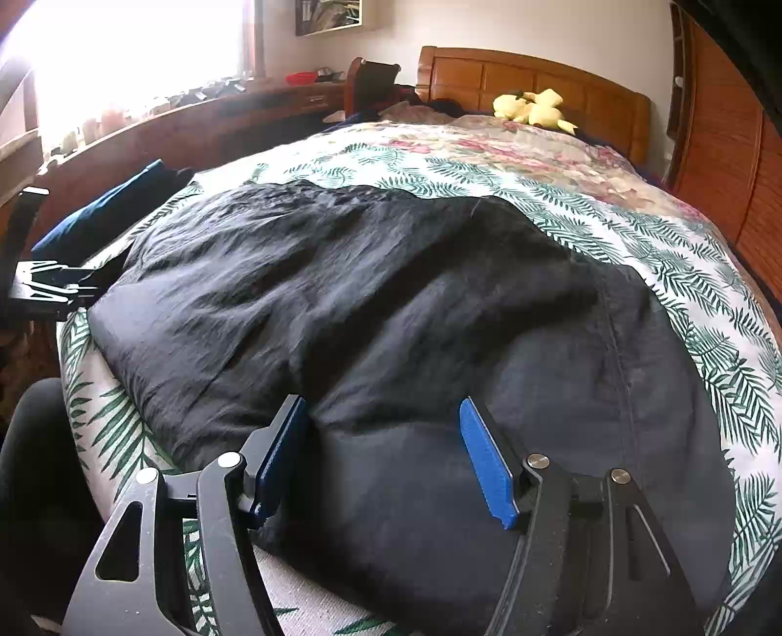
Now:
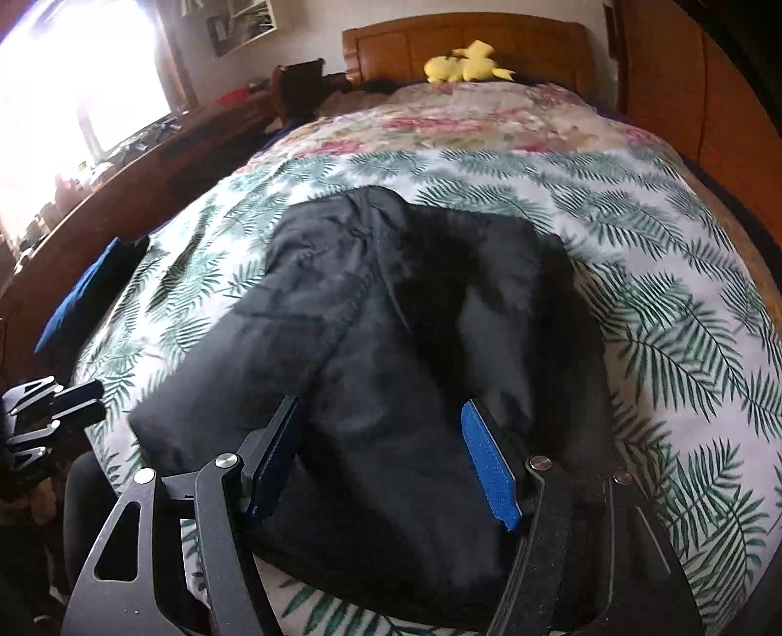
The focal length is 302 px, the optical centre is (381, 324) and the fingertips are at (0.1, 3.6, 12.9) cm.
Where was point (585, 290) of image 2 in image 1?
[655, 326]
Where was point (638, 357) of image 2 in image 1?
[699, 393]
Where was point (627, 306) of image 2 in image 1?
[692, 349]
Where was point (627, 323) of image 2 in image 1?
[694, 362]
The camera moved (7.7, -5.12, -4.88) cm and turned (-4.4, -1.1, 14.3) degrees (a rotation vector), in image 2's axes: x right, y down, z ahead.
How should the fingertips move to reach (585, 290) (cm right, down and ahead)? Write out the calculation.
Same point in image 1: (655, 326)
Lens distortion: too large to triangulate
Depth by eye ≈ 24.9 cm
Right of the camera ≈ 20.4 cm
Down from the camera ≈ -3.3 cm
Offset = (right, down, depth) − fingertips = (20.4, -3.3, 24.9) − (0.1, 3.6, 12.9) = (20.3, -6.9, 12.0) cm
Between the fingers? no
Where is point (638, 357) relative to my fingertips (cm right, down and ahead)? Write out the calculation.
Same point in image 1: (699, 393)
Lens distortion: too large to triangulate
Depth by eye ≈ 18.6 cm
Right of the camera ≈ 21.9 cm
Down from the camera ≈ 2.8 cm
Offset = (right, down, depth) − fingertips = (21.9, 2.8, 18.6) − (0.1, 3.6, 12.9) = (21.8, -0.8, 5.7) cm
Between the fingers? no
